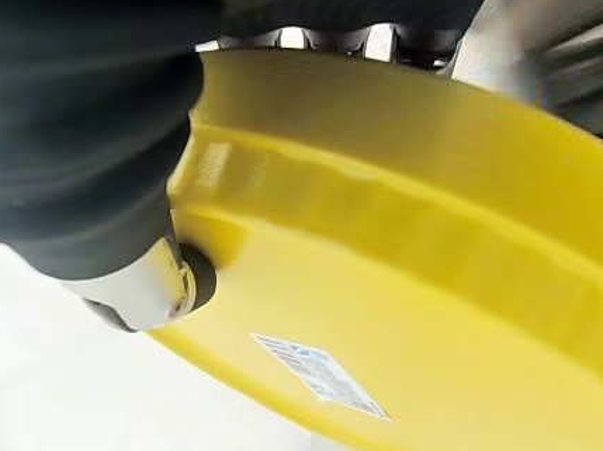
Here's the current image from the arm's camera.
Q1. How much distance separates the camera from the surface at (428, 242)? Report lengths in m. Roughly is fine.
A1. About 0.08 m.

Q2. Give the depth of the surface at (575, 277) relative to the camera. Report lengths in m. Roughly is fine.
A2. Looks like 0.08 m.

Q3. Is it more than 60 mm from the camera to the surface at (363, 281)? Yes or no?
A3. Yes.

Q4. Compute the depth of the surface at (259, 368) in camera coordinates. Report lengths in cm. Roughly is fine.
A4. Somewhere near 24 cm.

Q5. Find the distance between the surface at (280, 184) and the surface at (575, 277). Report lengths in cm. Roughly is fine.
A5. Somewhere around 6 cm.

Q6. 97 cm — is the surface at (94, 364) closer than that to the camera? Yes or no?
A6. Yes.

